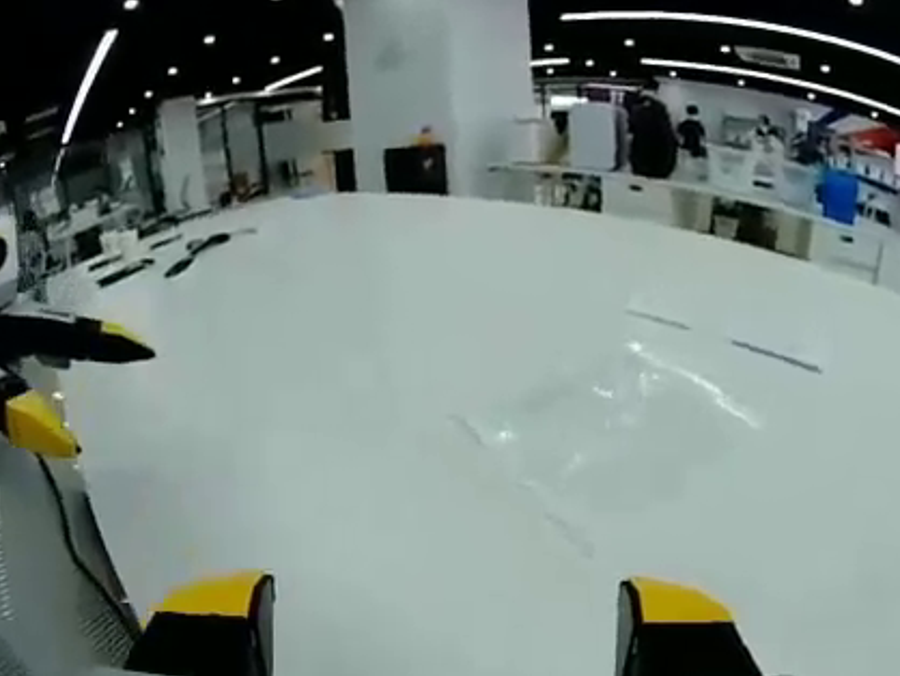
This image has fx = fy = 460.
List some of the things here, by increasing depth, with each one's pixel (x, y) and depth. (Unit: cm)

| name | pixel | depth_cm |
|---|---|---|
| clear plastic bag | [629, 431] | 33.4 |
| white cabinet | [629, 196] | 219.5 |

